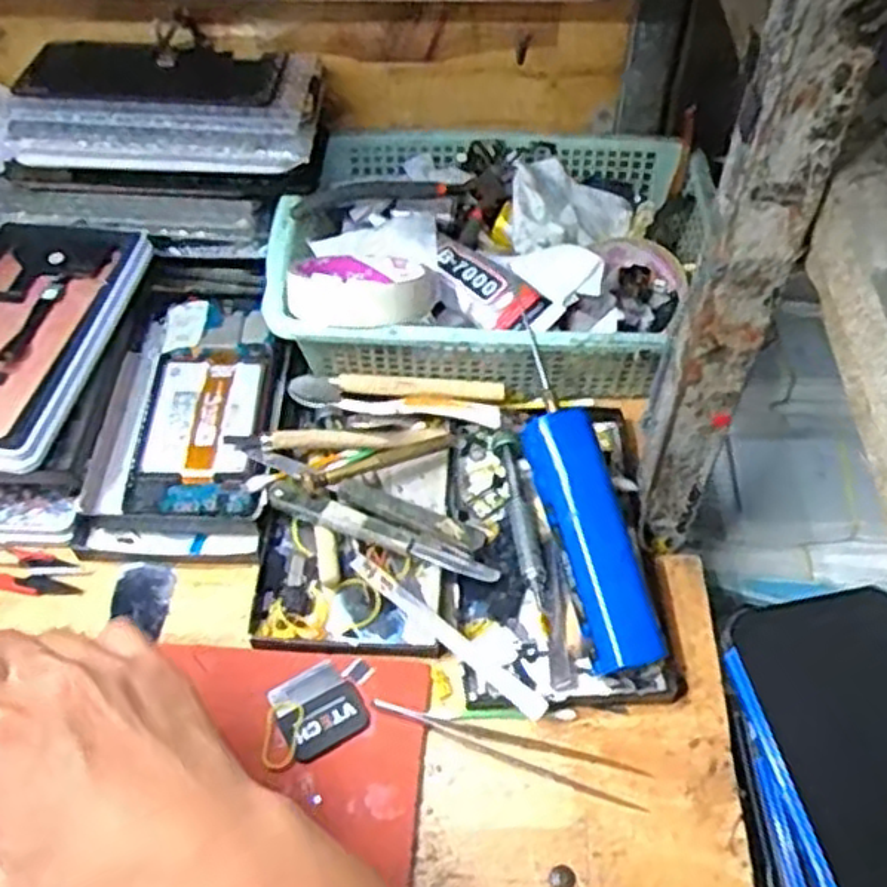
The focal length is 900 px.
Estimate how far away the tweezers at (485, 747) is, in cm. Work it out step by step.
Edges: (372, 702), (646, 811)
True size parallel to the image plane ≈ 14.3 cm
Size in pixels = √((646 − 372)² + (811 − 702)²) = 295 px
Depth = focal length × true size / size in pixels = 900 × 14.3 / 295 = 43.6 cm
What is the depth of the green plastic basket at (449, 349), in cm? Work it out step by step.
Edges: (263, 310), (666, 338)
True size parallel to the image plane ≈ 26.3 cm
Size in pixels = √((666 − 263)² + (338 − 310)²) = 404 px
Depth = focal length × true size / size in pixels = 900 × 26.3 / 404 = 58.6 cm
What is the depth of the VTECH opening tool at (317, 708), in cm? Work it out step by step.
Edges: (266, 730), (372, 671)
True size parallel to the image plane ≈ 6.0 cm
Size in pixels = √((372 − 266)² + (730 − 671)²) = 121 px
Depth = focal length × true size / size in pixels = 900 × 6.0 / 121 = 44.6 cm
